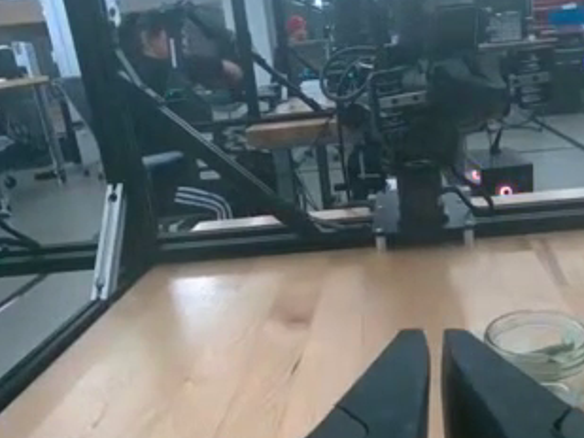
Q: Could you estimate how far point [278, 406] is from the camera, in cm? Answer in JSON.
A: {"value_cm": 44.6}
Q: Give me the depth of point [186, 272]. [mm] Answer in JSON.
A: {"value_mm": 761}
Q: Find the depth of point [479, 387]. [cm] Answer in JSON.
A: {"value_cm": 7.8}
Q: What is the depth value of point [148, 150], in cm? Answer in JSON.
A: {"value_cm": 80.2}
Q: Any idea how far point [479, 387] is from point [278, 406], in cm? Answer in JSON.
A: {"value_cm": 38.7}
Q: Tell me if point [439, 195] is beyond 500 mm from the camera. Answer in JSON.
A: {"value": true}
